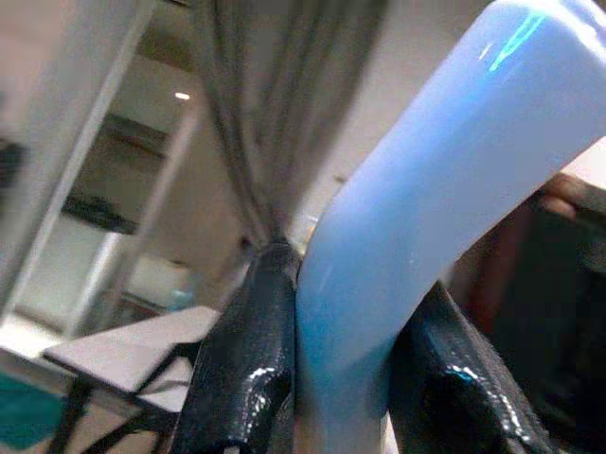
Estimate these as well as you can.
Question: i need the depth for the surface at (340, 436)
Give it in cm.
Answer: approximately 7.2 centimeters

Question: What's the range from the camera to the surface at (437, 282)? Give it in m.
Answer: approximately 0.069 meters

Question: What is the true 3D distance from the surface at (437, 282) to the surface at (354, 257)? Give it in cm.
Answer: approximately 1.9 centimeters

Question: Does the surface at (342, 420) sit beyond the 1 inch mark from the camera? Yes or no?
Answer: yes

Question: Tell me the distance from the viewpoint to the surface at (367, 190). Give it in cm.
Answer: approximately 6.2 centimeters

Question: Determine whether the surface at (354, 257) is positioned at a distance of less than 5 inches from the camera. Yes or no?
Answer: yes

